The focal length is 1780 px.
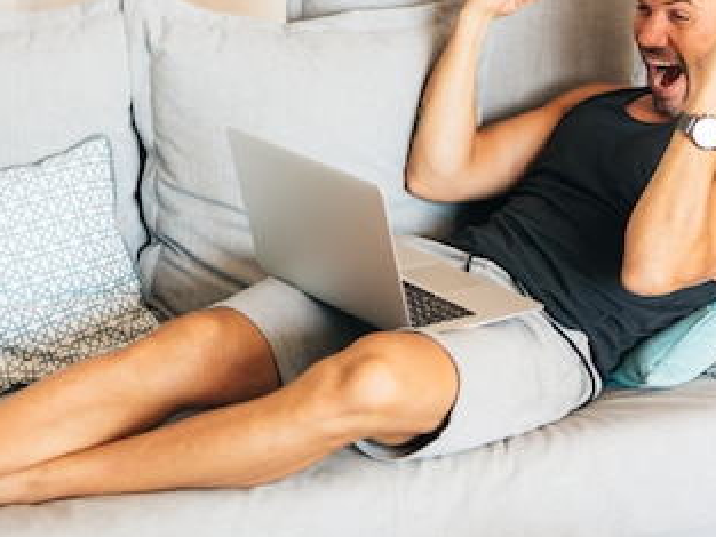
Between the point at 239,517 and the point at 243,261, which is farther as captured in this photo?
the point at 243,261

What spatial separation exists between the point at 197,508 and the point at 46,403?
0.25 metres

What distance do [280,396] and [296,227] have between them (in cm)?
28

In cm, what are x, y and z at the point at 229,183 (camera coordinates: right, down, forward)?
(-19, -13, 262)

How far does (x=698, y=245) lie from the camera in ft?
7.70

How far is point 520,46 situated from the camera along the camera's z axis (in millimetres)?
2763

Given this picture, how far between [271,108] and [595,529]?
782 mm

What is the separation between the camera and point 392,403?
7.20ft

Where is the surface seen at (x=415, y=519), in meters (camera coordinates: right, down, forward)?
(0.07, 0.31, 2.22)

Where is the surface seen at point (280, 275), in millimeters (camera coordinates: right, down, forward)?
(-110, 10, 2511)

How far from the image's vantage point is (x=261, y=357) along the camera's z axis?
94.4 inches

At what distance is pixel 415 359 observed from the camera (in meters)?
2.24

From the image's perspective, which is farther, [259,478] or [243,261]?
[243,261]

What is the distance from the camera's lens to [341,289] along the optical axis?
2404 millimetres

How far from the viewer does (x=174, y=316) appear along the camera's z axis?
2.64m

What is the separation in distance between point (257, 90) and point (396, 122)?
22cm

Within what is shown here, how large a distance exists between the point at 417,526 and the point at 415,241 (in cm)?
56

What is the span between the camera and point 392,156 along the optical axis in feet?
8.86

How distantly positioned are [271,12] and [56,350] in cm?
164

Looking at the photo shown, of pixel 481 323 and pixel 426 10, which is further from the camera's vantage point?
pixel 426 10

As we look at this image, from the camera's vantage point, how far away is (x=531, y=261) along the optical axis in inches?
100
